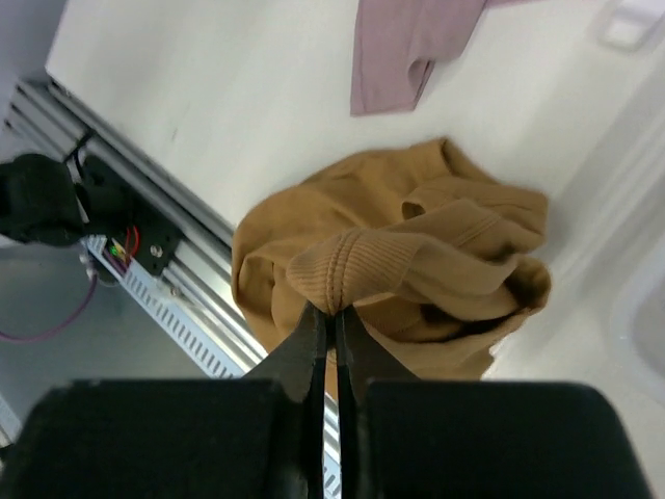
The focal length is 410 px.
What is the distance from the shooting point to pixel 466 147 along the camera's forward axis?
1.142 feet

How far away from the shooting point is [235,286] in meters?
0.412

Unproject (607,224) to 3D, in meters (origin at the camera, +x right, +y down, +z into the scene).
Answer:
(0.206, -0.023, 0.306)

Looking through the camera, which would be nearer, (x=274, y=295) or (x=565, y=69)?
(x=565, y=69)

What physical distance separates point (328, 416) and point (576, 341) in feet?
1.034

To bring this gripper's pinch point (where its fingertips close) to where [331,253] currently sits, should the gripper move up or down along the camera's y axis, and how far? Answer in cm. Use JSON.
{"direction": "up", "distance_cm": 2.0}

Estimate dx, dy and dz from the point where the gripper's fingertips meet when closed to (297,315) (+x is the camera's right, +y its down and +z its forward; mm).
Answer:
(-35, 38, 235)

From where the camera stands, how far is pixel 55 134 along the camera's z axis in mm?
592

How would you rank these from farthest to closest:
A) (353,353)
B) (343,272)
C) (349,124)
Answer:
(349,124)
(343,272)
(353,353)

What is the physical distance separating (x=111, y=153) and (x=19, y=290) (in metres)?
0.302

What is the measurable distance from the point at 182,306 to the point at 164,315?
0.112ft

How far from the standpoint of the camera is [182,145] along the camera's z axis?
48.6cm

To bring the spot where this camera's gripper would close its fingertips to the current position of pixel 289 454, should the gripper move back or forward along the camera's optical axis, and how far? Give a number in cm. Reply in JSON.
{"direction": "back", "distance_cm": 10.4}

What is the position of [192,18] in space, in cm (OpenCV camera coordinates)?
(-16.9, -27.6, 47.2)

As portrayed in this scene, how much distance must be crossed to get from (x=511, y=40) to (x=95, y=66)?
529 millimetres

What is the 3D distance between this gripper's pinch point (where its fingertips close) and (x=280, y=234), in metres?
0.256

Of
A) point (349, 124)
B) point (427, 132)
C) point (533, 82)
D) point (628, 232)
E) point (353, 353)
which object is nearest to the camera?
point (353, 353)

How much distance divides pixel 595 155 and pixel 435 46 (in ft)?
0.513

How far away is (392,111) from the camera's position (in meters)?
0.374

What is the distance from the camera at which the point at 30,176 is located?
396 mm

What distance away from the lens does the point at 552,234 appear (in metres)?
0.323

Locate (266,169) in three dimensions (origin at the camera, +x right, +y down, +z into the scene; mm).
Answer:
(-75, -90, 435)

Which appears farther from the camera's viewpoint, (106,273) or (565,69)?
(106,273)

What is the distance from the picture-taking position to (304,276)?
133 millimetres

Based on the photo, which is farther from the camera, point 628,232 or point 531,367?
point 531,367

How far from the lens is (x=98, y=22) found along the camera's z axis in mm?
544

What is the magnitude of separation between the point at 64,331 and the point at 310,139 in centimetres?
47.9
